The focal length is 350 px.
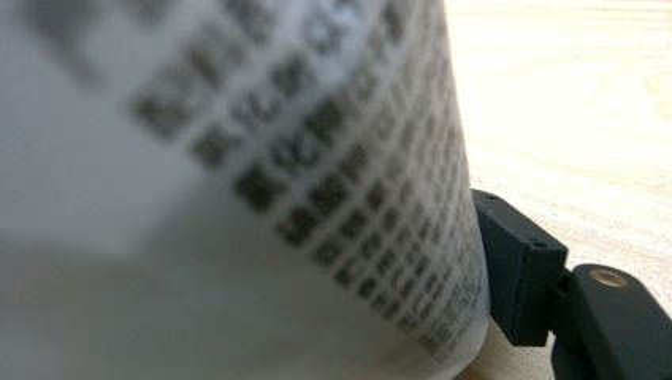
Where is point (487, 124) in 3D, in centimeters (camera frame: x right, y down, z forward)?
(6.1, -2.6, 13.8)

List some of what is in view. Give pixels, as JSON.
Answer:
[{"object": "printed package", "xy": [238, 197]}]

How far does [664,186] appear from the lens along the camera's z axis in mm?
103

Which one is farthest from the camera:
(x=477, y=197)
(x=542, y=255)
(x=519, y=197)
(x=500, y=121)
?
(x=500, y=121)

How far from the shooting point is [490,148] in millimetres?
131

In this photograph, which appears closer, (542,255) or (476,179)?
(542,255)

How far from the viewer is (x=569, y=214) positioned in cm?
10.8

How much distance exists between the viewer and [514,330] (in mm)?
76

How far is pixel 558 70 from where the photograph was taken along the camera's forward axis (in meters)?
0.14

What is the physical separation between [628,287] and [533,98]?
0.09m

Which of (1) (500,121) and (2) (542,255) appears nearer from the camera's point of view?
(2) (542,255)

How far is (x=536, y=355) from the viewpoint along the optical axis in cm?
8.8

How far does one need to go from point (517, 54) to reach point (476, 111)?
0.04 m

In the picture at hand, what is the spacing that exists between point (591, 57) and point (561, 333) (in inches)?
4.80

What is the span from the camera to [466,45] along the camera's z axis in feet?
0.55

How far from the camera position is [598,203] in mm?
107

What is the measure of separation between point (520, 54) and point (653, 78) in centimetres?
4.8

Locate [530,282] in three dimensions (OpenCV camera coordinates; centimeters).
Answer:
(4.1, 2.0, 7.2)
